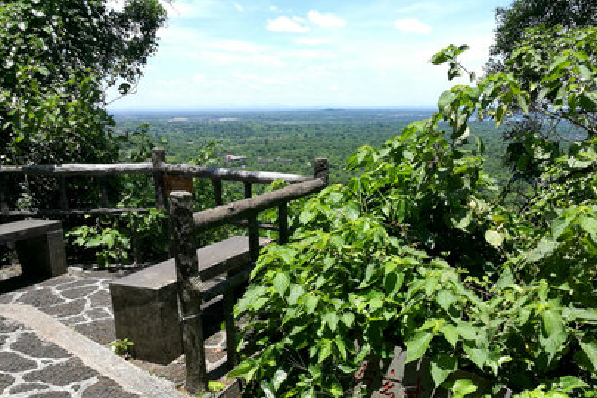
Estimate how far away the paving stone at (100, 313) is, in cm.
455.5
